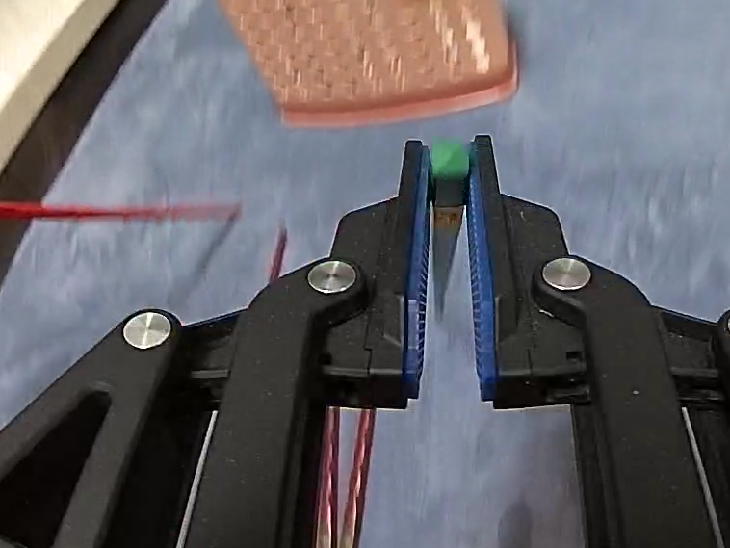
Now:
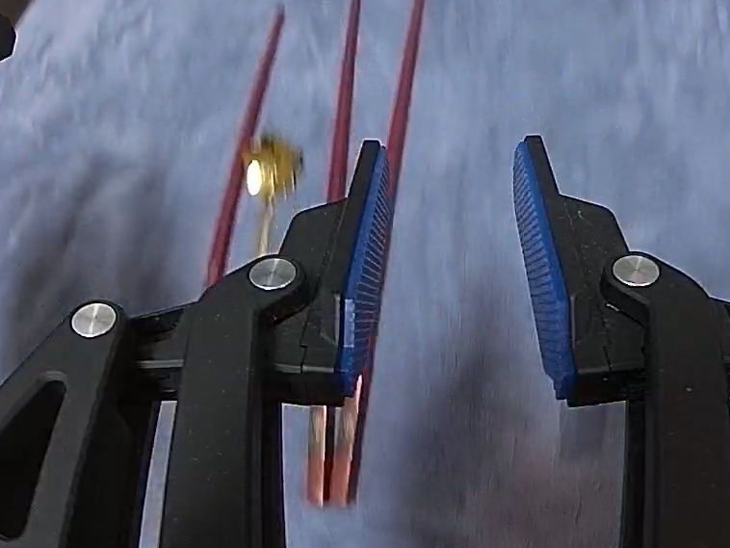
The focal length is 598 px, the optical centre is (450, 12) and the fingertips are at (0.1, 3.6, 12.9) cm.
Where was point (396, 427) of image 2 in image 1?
[382, 541]
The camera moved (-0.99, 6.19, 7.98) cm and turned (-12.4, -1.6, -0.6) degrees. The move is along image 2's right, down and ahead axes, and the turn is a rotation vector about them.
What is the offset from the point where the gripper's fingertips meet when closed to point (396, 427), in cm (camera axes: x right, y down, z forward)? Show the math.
In image 1: (382, 541)
Lens distortion: too large to triangulate
Depth by eye: about 16.9 cm
Right of the camera: about -1.9 cm
Down from the camera: about 14.3 cm
From the fingertips = (right, down, depth) - fingertips = (-1.9, 14.3, 16.9) - (0.1, 3.6, 12.9) = (-2.0, 10.7, 4.0) cm
Between the fingers? no
